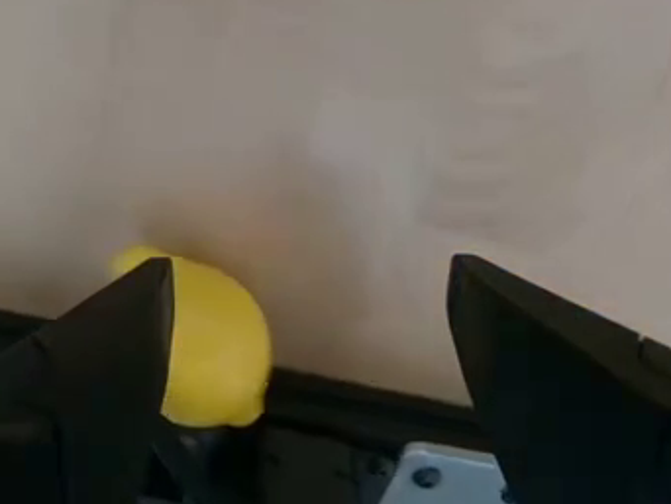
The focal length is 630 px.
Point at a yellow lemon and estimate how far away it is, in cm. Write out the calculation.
Position in the image: (197, 338)
Edges: (177, 256), (233, 425)
Span in pixels = √((233 − 177)² + (425 − 256)²) = 178 px
Real span ≈ 5.5 cm
Depth = focal length × real span / span in pixels = 630 × 5.5 / 178 = 19.5 cm
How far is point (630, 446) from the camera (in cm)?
6.2
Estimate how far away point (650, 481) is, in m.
0.059
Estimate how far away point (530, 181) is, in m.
0.188
